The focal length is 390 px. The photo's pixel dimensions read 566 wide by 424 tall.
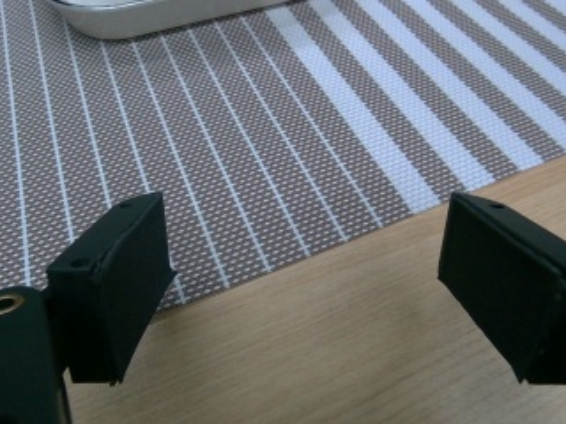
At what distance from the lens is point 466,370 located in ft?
0.326

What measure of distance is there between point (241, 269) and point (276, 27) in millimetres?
121

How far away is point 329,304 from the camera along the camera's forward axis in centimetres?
10.7

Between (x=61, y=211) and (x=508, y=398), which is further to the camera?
(x=61, y=211)

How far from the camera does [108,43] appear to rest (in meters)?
0.165

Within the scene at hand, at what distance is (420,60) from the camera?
166 millimetres

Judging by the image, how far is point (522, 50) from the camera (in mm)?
173

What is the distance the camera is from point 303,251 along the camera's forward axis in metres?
0.115

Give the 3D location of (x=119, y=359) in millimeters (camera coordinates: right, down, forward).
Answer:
(-30, 27, 68)

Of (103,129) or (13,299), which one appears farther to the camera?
(103,129)

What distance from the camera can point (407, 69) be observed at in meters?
0.163

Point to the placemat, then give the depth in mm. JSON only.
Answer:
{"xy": [165, 133], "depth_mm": 138}

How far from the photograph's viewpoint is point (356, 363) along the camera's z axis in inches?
3.90

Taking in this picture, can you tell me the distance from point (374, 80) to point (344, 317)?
0.330 feet

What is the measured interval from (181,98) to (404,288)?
4.20 inches

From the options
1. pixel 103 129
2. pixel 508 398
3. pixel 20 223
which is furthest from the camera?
pixel 103 129

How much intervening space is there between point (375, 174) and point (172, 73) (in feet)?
0.301

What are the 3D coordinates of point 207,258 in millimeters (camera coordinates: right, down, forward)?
(-22, 14, 113)
